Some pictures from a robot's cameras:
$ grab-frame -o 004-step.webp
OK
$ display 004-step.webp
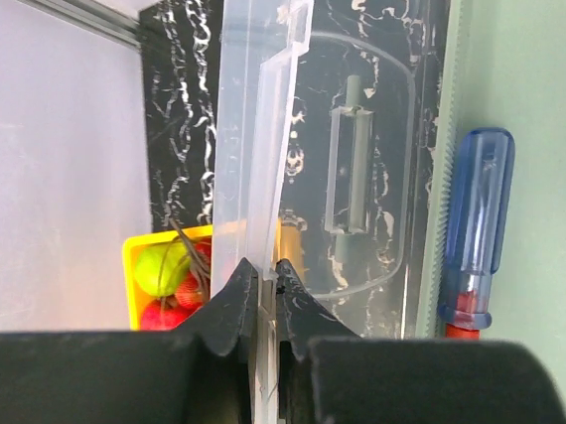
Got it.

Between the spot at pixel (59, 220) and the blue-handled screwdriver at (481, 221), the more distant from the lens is the spot at pixel (59, 220).
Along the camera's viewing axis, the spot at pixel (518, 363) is 0.03 m out.
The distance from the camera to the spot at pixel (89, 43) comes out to 0.54 m.
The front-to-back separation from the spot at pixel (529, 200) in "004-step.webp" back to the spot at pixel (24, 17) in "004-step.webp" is 0.28 m.
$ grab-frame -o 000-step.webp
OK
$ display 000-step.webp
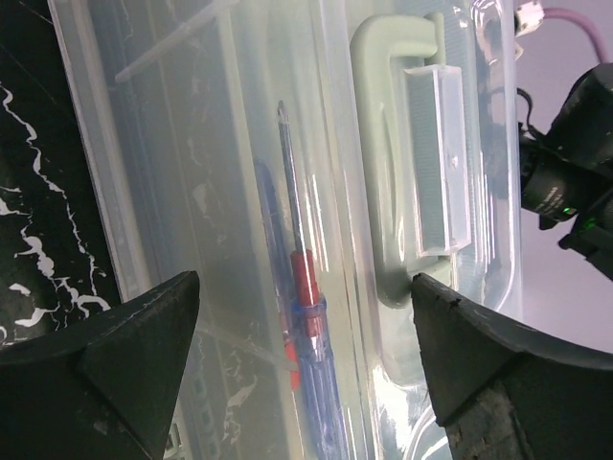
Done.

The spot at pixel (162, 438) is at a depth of 0.11 m.
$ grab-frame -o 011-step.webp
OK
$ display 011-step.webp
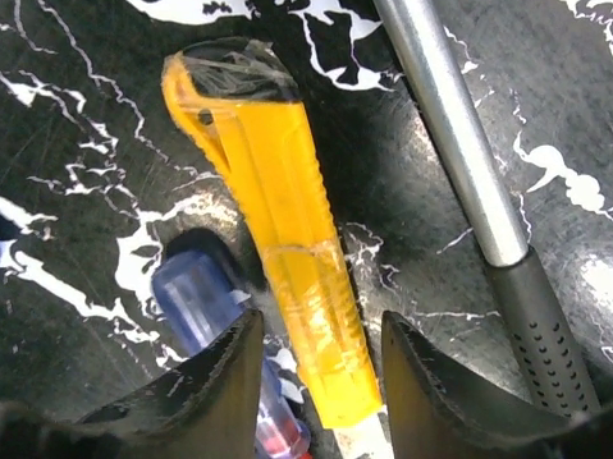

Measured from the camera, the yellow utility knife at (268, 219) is 0.14 m away.
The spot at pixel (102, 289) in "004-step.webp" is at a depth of 0.54 m.
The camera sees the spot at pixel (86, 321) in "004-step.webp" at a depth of 0.52 m.
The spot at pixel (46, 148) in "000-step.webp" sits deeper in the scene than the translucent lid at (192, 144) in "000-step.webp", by 0.10 m.
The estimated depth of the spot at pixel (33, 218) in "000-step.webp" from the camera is 0.24 m.
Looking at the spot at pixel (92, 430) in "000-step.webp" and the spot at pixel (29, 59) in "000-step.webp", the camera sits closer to the spot at pixel (92, 430) in "000-step.webp".
